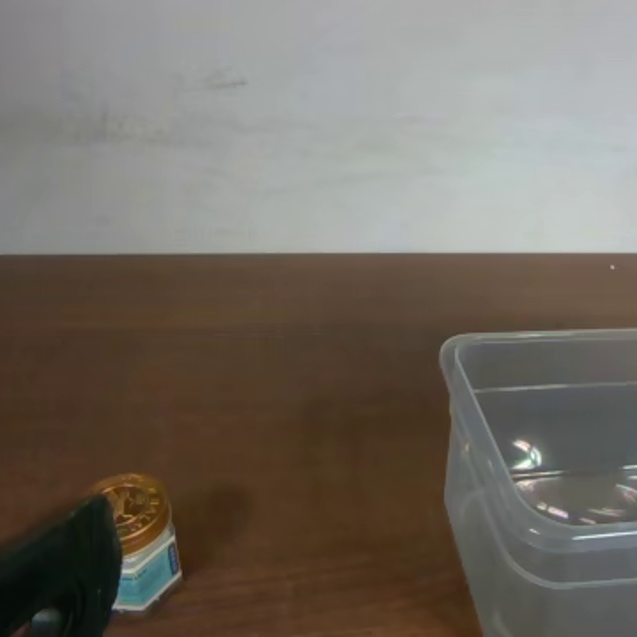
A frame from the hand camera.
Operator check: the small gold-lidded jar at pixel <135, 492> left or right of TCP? left
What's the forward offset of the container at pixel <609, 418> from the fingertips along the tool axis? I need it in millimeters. 203 mm
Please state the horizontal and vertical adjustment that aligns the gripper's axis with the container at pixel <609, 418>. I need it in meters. right: 0.121 m; down: 0.126 m
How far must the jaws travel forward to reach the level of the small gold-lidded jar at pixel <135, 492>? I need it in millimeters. 119 mm
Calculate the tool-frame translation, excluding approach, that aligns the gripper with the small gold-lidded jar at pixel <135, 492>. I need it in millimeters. left: 116 mm; down: 105 mm
